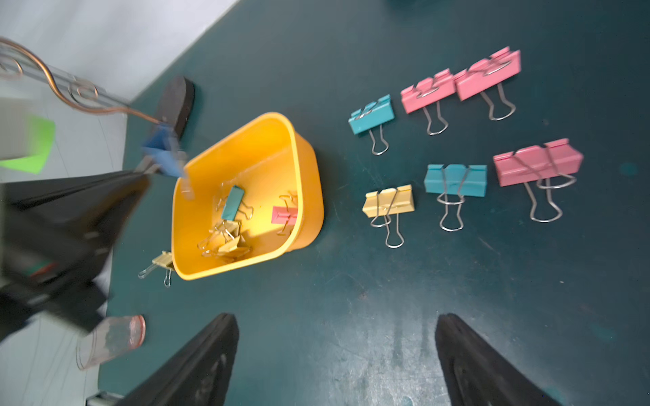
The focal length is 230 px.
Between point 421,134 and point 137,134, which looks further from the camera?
point 137,134

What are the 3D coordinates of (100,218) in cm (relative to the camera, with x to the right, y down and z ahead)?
(-16.5, 1.3, 16.3)

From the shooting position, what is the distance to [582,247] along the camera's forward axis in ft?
0.58

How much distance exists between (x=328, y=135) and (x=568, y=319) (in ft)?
0.93

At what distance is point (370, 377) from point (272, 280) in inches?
6.33

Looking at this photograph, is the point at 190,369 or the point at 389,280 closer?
the point at 190,369

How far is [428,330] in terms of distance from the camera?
0.709 ft

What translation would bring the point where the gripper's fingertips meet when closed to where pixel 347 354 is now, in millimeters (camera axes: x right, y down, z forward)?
(17, 109, 154)

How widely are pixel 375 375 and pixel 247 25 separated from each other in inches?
22.69

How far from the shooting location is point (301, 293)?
289 mm

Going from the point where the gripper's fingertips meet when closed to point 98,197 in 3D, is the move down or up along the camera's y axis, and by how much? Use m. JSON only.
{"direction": "up", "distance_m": 0.051}

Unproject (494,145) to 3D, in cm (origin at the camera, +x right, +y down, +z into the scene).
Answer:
(15.5, -4.7, 21.7)

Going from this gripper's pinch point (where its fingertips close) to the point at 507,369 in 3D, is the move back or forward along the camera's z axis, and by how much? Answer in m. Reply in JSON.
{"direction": "back", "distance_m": 0.030}

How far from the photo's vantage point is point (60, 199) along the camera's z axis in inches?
5.74

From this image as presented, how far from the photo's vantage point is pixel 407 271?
0.23 metres

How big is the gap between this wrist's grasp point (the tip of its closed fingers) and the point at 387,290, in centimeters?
16.2

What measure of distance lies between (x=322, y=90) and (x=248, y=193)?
0.18 metres

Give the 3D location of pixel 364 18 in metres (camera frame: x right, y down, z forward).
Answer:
(0.046, -0.232, 0.315)

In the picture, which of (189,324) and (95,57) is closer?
(189,324)

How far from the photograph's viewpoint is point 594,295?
0.17 m

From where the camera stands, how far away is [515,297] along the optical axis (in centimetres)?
19.0

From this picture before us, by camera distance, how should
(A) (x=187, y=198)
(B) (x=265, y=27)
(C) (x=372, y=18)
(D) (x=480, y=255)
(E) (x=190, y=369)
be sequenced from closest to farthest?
1. (E) (x=190, y=369)
2. (D) (x=480, y=255)
3. (C) (x=372, y=18)
4. (A) (x=187, y=198)
5. (B) (x=265, y=27)

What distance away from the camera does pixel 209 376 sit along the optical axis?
0.08 metres

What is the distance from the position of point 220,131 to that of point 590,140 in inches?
19.52

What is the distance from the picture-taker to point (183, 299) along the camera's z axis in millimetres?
402

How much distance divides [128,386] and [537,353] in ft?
2.12

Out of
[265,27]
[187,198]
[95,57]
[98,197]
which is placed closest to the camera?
[98,197]
